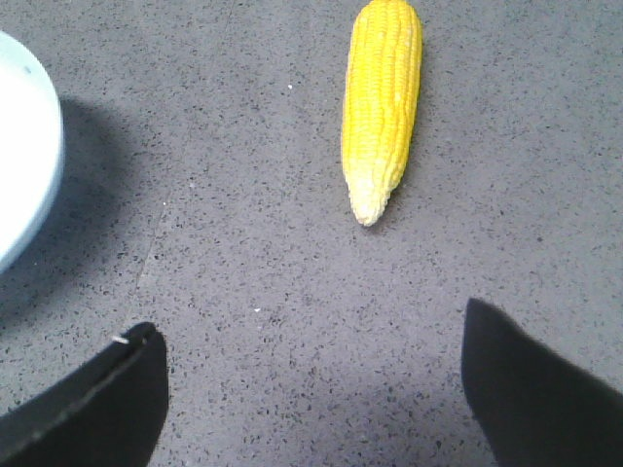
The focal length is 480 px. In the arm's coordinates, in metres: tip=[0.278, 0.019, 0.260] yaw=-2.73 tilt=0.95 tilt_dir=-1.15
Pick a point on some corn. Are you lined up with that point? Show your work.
Corn: pixel (385, 41)
Going straight down, the gripper lands at: (327, 452)
Offset right in the picture ≈ 0.048 m
Offset up in the picture ≈ 0.244 m
Picture right, in the arm's axes = (cos(yaw), sin(yaw)) = (cos(-2.73), sin(-2.73)) = (-0.916, -0.400)
Picture up, in the arm's axes = (-sin(yaw), cos(yaw)) = (0.400, -0.916)
Move = offset right × picture right + offset up × picture up = 0.048 × (-0.916, -0.400) + 0.244 × (0.400, -0.916) = (0.054, -0.243) m
Target = tip + move = (0.278, 0.019) + (0.054, -0.243) = (0.332, -0.224) m
Length of the move = √(0.054² + (-0.243)²) = 0.249 m
Lined up (within 0.02 m)? 0.249 ≥ 0.02, so no
